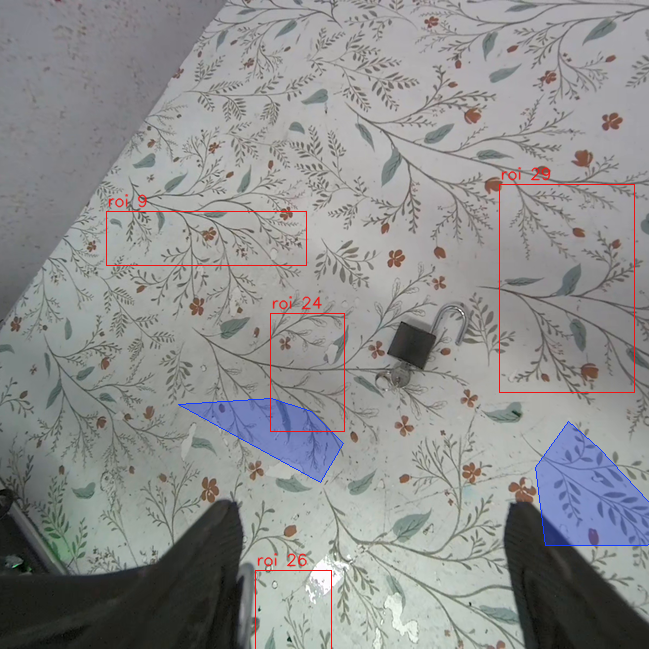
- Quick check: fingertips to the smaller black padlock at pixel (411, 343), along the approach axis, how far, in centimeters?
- roughly 19.0 cm
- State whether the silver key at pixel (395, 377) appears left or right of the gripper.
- right
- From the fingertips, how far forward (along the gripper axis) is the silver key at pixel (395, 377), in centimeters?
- roughly 18.0 cm
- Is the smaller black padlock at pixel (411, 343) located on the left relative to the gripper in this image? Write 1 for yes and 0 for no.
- 0
